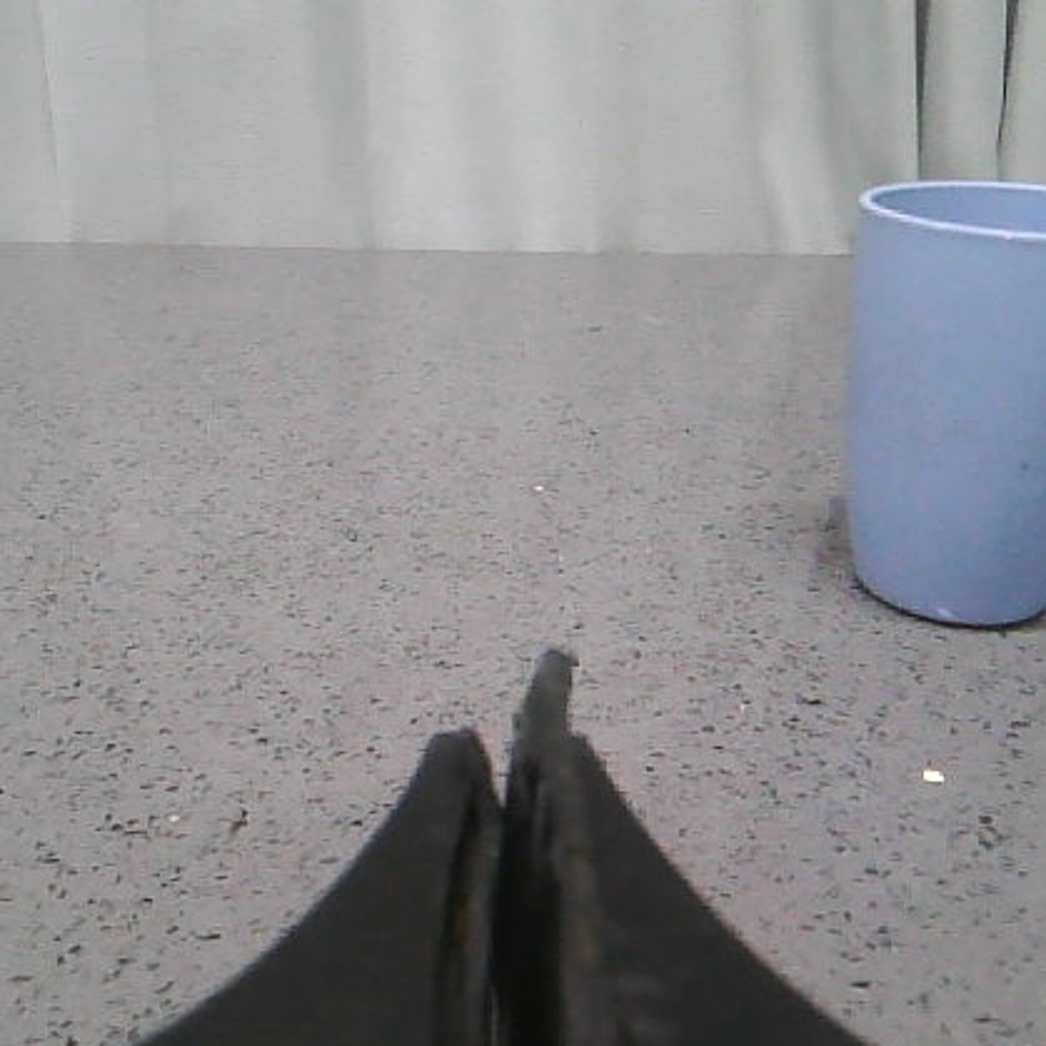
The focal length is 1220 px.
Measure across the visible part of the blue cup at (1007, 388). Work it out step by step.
Actual span: about 12.2 cm
Edge pixels: (979, 628), (1031, 186)
Span in pixels = sqrt((1031 - 979)^2 + (628 - 186)^2) = 445 px
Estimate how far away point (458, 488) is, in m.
0.41
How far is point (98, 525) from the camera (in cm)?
37.9
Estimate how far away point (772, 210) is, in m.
0.78
